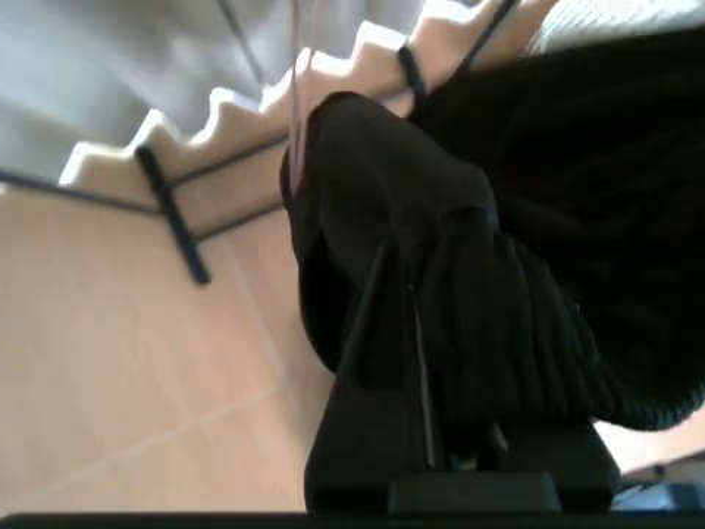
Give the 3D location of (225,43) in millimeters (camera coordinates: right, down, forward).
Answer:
(-249, -439, 978)

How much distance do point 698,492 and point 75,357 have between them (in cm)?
139.5

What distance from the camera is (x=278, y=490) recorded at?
133.8 cm

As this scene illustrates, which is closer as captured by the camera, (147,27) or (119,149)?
(147,27)

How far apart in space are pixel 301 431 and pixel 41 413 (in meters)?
0.68

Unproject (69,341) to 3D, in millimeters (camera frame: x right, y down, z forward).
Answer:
(-743, 203, 1339)

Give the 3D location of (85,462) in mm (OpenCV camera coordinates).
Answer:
(-699, 521, 1330)

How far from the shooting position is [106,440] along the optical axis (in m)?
1.33

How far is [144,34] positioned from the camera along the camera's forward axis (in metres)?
0.90

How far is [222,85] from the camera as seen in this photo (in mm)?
1235

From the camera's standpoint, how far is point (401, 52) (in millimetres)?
1324

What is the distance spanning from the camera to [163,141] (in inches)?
52.60

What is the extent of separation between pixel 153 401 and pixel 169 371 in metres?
0.09

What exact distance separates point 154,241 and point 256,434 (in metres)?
0.59

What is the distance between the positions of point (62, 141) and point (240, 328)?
620mm

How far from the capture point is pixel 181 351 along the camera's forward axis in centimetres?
134.3

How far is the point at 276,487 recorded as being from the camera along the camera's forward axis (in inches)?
52.68

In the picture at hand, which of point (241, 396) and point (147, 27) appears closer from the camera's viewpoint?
point (147, 27)

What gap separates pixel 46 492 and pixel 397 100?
139.7 centimetres

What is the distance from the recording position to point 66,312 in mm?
1339
